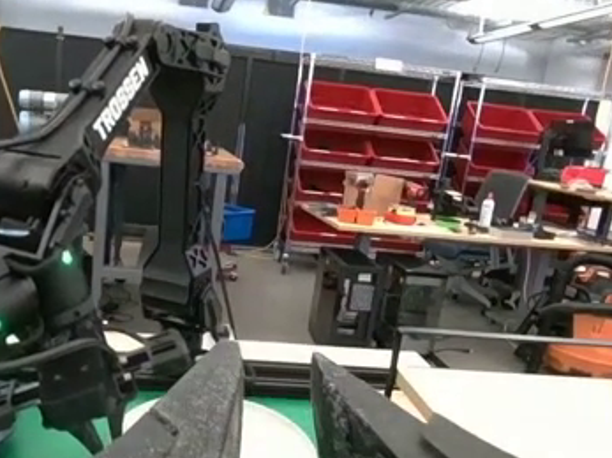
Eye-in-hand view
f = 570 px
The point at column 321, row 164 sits 367.2 centimeters from the camera.
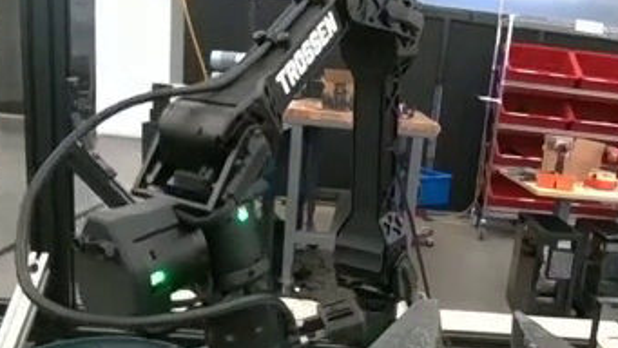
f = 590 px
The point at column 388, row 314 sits 65.0 centimeters from the camera.
